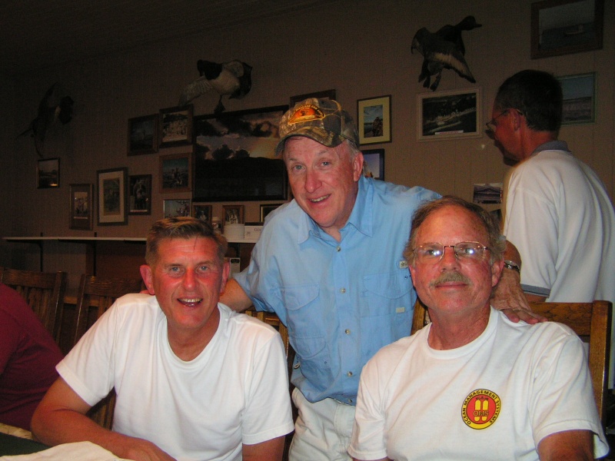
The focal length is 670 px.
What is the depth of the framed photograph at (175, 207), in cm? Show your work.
Endpoints: (163, 208), (190, 207)
Actual size ~ 19.1 cm
Size in the image = sqrt((190 - 163)**2 + (208 - 207)**2) = 27 px
Distance from the camera = focal length * actual size / size in the image = 670 * 19.1 / 27 = 474.0 cm
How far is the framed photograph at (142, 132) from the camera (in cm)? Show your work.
Endpoints: (143, 115), (143, 154)
Actual size ~ 27.9 cm
Size in the image = 154 - 115 = 39 px
Distance from the camera = focal length * actual size / size in the image = 670 * 27.9 / 39 = 479.3 cm
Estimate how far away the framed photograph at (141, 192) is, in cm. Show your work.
Endpoints: (140, 174), (139, 215)
Actual size ~ 29.0 cm
Size in the image = sqrt((140 - 139)**2 + (215 - 174)**2) = 41 px
Distance from the camera = focal length * actual size / size in the image = 670 * 29.0 / 41 = 473.9 cm
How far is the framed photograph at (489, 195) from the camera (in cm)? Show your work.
Endpoints: (472, 193), (502, 193)
Actual size ~ 14.8 cm
Size in the image = 502 - 472 = 30 px
Distance from the camera = focal length * actual size / size in the image = 670 * 14.8 / 30 = 330.5 cm
